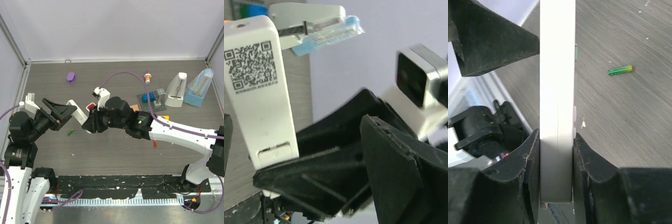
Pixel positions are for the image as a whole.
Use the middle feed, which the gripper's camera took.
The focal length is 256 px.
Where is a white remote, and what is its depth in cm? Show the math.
Location: (253, 79)
Edges: (230, 99), (286, 82)
Apparent size = sqrt((286 - 230)^2 + (99 - 82)^2) = 59 px
True size: about 3.4 cm
Depth = focal length * true size / apparent size = 256 * 3.4 / 59 = 14.8 cm
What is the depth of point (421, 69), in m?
0.202
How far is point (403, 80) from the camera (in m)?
0.230
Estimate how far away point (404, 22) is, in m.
0.864
